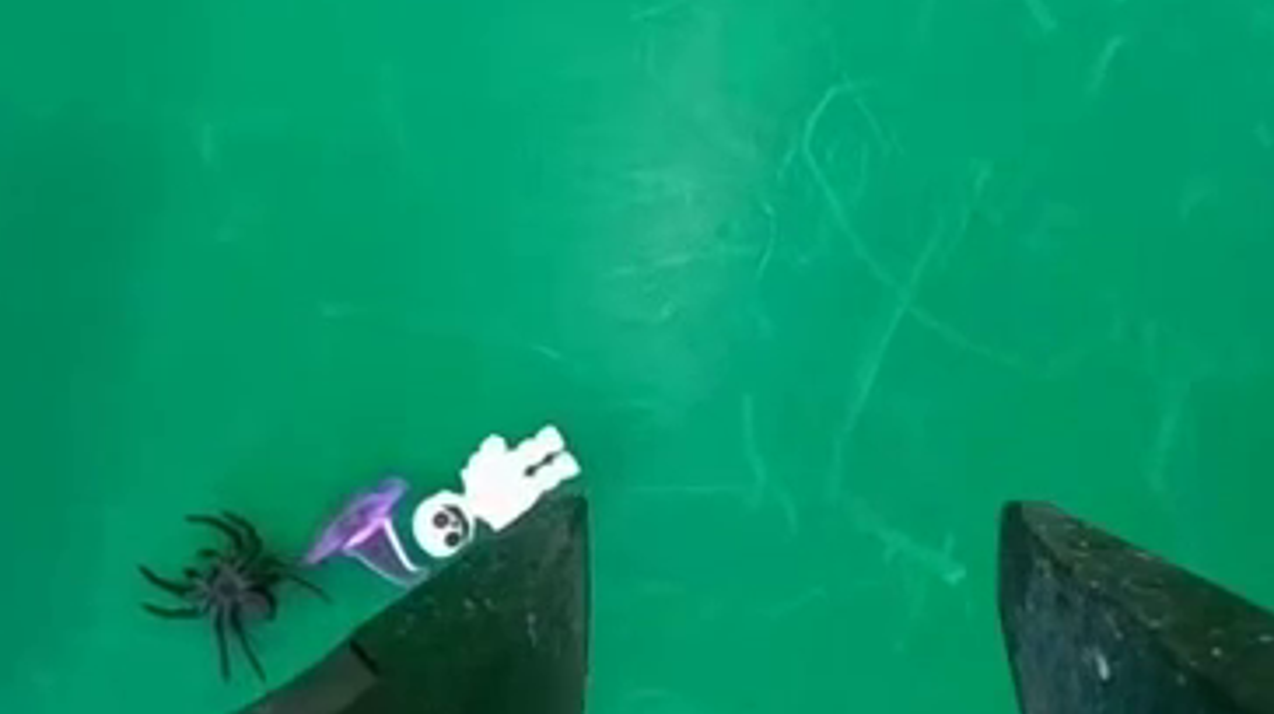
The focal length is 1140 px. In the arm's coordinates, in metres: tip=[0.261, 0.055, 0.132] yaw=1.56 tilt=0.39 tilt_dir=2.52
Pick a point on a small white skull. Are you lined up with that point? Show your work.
Small white skull: pixel (484, 477)
Going straight down, the gripper lands at: (596, 421)
Offset right in the image ≈ -0.024 m
Offset up in the image ≈ -0.010 m
Image right, in the arm's axes = (cos(yaw), sin(yaw)) = (cos(1.56), sin(1.56)) = (0.011, 1.000)
Image up, in the arm's axes = (-sin(yaw), cos(yaw)) = (-1.000, 0.011)
Move = offset right · image right + offset up · image up = -0.024 · (0.011, 1.000) + (-0.010) · (-1.000, 0.011) = (0.010, -0.024) m
Goal = tip + move = (0.261, 0.055) + (0.010, -0.024) = (0.271, 0.031) m
Distance to move = √(0.010² + (-0.024)²) = 0.026 m
Lined up (within 0.02 m)? 0.026 ≥ 0.02, so no
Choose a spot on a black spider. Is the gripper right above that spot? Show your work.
Black spider: pixel (222, 572)
Going straight down, the gripper lands at: (596, 421)
Offset right in the image ≈ -0.075 m
Offset up in the image ≈ -0.029 m
Image right, in the arm's axes = (cos(yaw), sin(yaw)) = (cos(1.56), sin(1.56)) = (0.011, 1.000)
Image up, in the arm's axes = (-sin(yaw), cos(yaw)) = (-1.000, 0.011)
Move = offset right · image right + offset up · image up = -0.075 · (0.011, 1.000) + (-0.029) · (-1.000, 0.011) = (0.028, -0.075) m
Goal = tip + move = (0.261, 0.055) + (0.028, -0.075) = (0.289, -0.020) m
Distance to move = √(0.028² + (-0.075)²) = 0.080 m
Lined up (within 0.02 m)? 0.080 ≥ 0.02, so no
